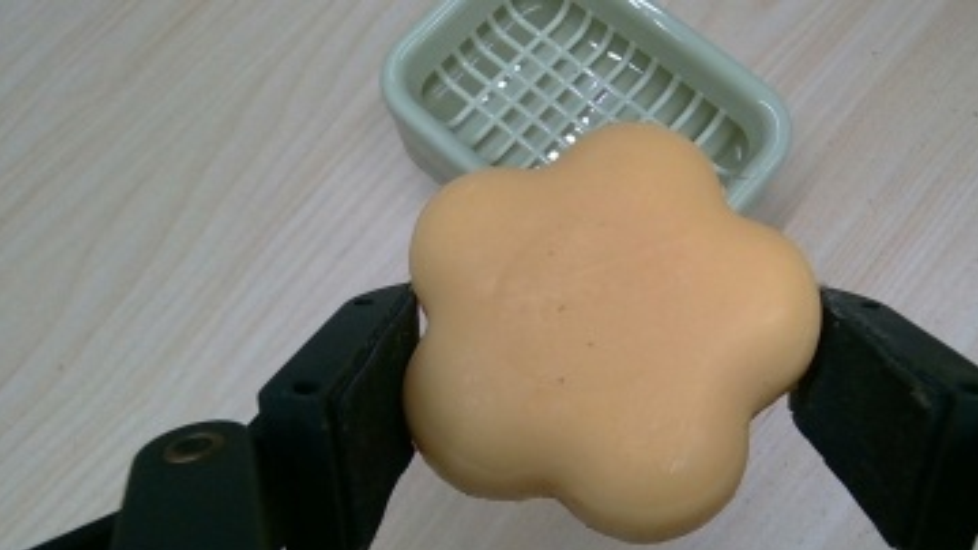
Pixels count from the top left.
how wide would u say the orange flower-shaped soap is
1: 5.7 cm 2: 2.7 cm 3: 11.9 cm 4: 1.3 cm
1: 5.7 cm

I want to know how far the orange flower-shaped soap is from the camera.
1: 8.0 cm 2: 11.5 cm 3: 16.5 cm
1: 8.0 cm

